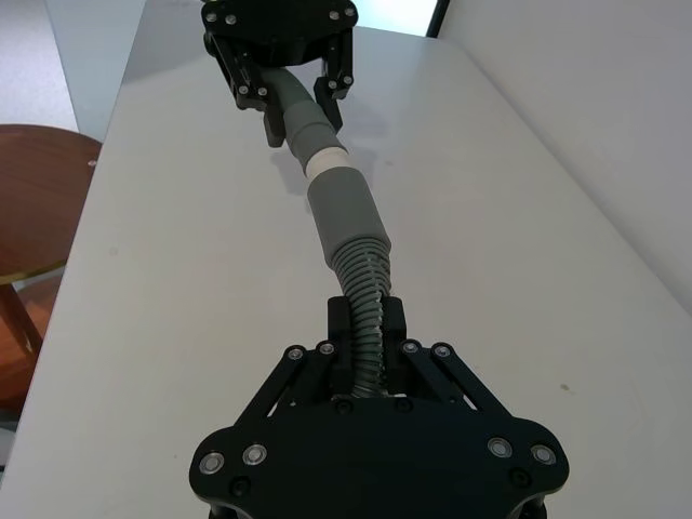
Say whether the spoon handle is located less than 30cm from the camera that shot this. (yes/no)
This image doesn't seem to have a spoon handle in it.

Locate a wooden round table and estimate the distance from the camera (cm).
(34, 204), 58.1cm

Measure how far the surface at (340, 209) and the surface at (389, 231) are from each other. Report lengths in cm.
Roughly 18.2cm.

Please report the distance between the lens and the surface at (130, 409). Report lengths in cm.
Estimated at 21.0cm.

